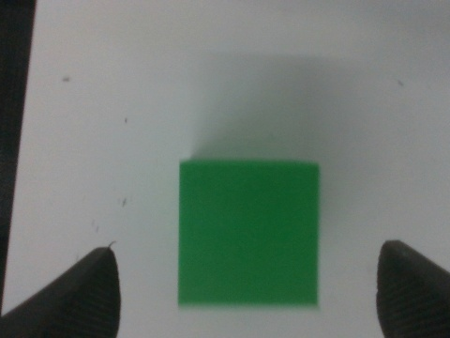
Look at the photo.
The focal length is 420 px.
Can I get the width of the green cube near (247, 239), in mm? Roughly 51 millimetres.
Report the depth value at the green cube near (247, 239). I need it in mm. About 150 millimetres from the camera.
